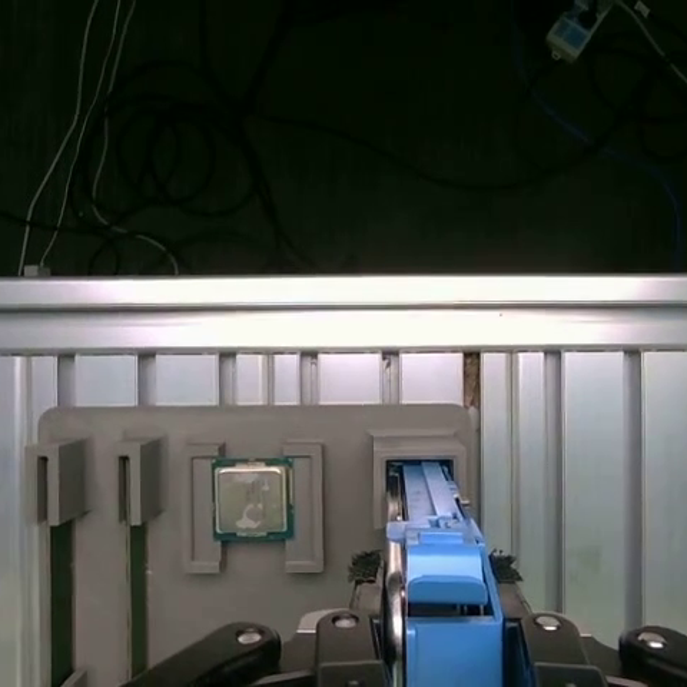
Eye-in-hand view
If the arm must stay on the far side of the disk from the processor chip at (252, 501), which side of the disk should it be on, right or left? Right.
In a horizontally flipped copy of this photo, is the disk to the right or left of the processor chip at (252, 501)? Left.
